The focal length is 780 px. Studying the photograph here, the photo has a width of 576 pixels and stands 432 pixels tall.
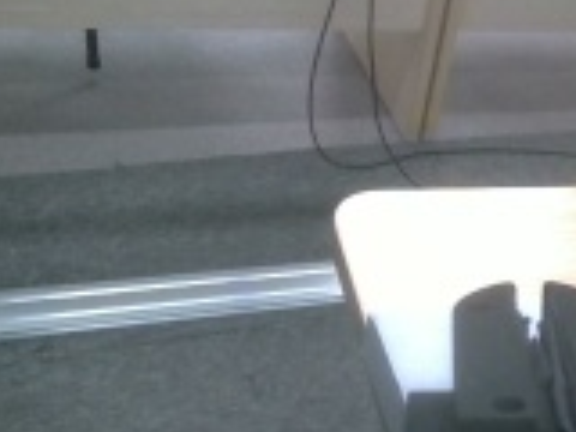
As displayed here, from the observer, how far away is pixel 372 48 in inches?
54.12

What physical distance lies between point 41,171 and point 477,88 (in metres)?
0.905

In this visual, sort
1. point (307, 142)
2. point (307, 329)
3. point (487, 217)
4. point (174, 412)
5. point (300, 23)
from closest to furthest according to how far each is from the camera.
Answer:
point (487, 217), point (174, 412), point (307, 329), point (300, 23), point (307, 142)

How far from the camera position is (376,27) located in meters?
1.388

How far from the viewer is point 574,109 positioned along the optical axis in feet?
5.575

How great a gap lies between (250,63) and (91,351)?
0.795 meters

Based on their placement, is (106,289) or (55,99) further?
(55,99)

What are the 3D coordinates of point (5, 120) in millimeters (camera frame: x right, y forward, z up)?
(-461, 1460, 154)

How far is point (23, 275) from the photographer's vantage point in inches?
46.56

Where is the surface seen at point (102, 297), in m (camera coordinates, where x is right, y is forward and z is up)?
(-0.248, 1.145, -0.115)

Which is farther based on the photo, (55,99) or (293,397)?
(55,99)

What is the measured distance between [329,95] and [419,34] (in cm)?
23.6

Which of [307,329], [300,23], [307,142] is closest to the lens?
[307,329]

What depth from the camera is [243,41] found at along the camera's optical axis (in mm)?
1744

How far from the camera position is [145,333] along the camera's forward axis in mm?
1118

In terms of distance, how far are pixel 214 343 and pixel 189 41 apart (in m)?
0.815

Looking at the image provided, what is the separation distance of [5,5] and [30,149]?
10.43 inches

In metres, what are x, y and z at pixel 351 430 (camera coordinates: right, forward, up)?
(0.083, 1.005, -0.280)

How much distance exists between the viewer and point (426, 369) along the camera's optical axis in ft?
0.865

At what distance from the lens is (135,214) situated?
4.278ft

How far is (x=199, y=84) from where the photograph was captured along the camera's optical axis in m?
1.602

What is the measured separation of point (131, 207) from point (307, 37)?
25.08 inches

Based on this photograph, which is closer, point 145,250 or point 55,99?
point 145,250
